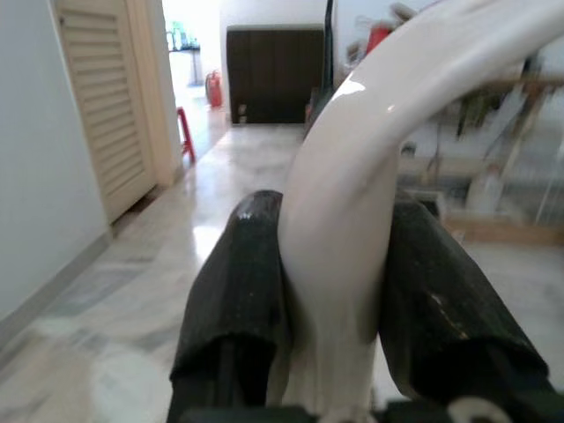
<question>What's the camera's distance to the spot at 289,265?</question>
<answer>~66 millimetres</answer>
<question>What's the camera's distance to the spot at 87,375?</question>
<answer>~949 millimetres</answer>
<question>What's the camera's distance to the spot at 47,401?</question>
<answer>~891 millimetres</answer>
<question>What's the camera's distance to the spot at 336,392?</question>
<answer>~79 millimetres</answer>
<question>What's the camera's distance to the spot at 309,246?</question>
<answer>~61 millimetres</answer>
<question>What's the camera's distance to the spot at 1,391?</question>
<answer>~915 millimetres</answer>
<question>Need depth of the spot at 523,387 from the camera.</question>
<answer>~69 millimetres</answer>
